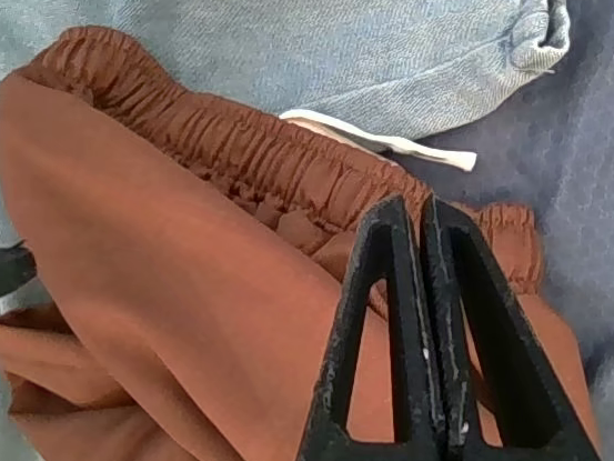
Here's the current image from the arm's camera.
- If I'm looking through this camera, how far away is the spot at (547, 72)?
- 0.311 m.
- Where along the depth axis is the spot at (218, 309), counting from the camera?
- That's 0.279 m.
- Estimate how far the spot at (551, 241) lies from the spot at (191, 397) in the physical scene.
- I'd say 0.172 m.
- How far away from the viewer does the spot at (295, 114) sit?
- Depth: 0.331 m.
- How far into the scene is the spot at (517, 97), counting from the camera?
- Around 0.316 m.
